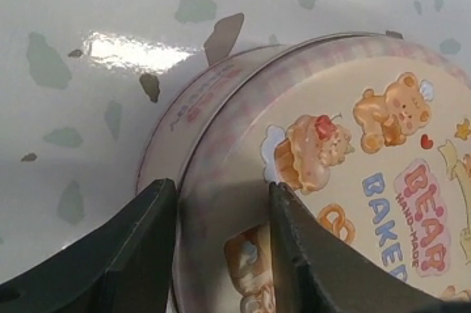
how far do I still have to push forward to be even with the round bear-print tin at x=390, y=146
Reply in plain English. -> Moving straight along its axis, the tool tip reaches the level of the round bear-print tin at x=390, y=146 after 2.0 cm.
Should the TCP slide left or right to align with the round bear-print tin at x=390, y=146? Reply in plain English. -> In this image, the round bear-print tin at x=390, y=146 sits on the gripper's right.
